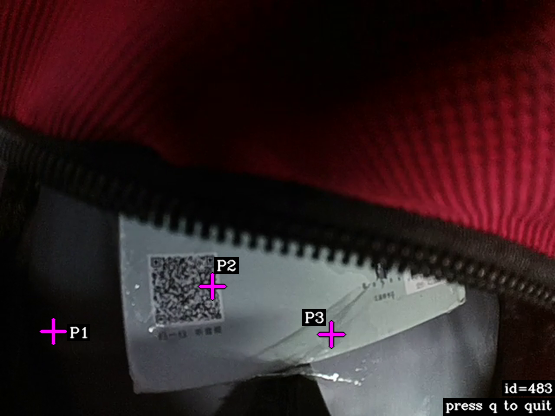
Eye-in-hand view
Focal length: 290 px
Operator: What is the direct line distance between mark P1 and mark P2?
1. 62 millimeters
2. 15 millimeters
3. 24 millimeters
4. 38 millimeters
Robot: 1. 62 millimeters
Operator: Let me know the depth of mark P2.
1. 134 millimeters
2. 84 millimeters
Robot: 2. 84 millimeters
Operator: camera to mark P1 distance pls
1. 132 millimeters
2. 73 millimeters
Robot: 2. 73 millimeters
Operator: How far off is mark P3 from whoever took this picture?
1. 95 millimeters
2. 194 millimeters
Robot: 1. 95 millimeters
